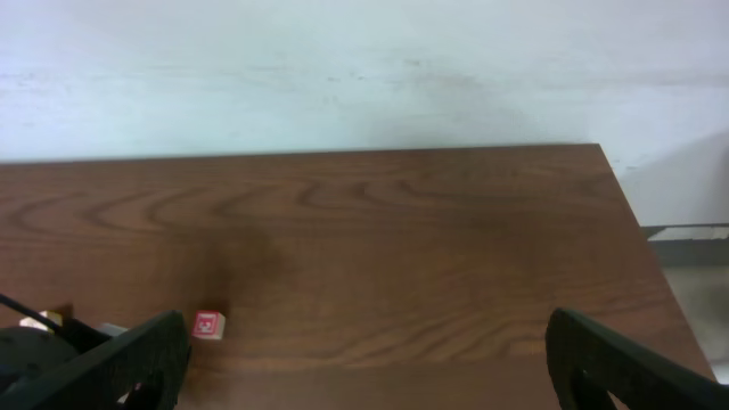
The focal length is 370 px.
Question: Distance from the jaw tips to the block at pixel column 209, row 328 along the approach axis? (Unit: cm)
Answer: 29.0 centimeters

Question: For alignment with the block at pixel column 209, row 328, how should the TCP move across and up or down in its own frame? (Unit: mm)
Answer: left: 197 millimeters, down: 272 millimeters

